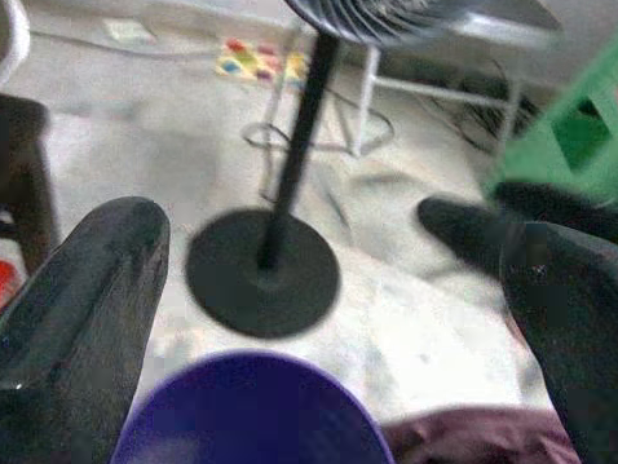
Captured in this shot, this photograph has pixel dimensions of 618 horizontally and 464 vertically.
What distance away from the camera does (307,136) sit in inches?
30.54

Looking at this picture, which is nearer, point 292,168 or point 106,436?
point 106,436

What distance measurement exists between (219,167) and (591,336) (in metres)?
1.10

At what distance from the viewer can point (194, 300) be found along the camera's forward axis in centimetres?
92.6

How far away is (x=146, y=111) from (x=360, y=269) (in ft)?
1.98

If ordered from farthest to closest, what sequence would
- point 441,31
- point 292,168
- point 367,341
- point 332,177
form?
1. point 332,177
2. point 367,341
3. point 292,168
4. point 441,31

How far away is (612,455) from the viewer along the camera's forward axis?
0.236 feet

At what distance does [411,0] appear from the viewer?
20.84 inches

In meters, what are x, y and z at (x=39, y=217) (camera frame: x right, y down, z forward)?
(-0.330, -0.017, 0.637)

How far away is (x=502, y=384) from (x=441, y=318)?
0.16 metres

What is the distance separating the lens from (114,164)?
1064mm

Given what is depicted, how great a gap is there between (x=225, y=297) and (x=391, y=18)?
1.860ft

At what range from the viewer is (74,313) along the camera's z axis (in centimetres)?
6.3

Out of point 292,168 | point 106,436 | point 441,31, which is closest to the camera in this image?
point 106,436

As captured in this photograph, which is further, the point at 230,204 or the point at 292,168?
the point at 230,204

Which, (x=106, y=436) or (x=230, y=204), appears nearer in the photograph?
(x=106, y=436)

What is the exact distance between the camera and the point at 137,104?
1.20 meters

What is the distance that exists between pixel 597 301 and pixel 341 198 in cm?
111.5

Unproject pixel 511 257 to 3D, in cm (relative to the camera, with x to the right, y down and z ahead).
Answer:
(3.9, 0.5, 10.2)

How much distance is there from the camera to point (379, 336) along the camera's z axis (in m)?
0.99

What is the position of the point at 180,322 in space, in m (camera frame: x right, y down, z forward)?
(-0.218, 0.153, 0.897)

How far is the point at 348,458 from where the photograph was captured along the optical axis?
0.60 m

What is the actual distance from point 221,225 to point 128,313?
37.51 inches
